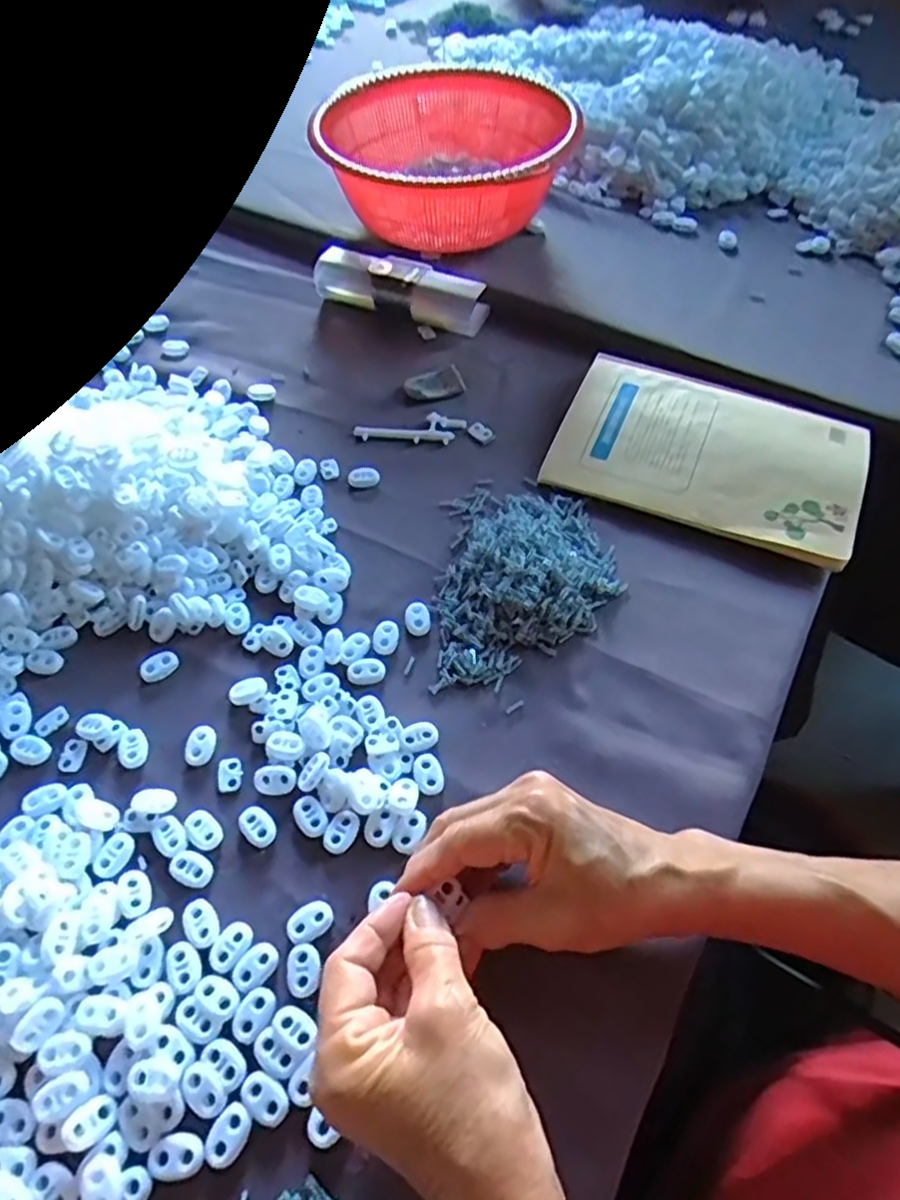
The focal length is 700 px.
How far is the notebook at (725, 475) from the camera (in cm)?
49.8
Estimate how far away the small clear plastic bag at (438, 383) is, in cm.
56.0
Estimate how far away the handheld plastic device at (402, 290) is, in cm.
61.3
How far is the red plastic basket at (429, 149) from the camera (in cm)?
66.2
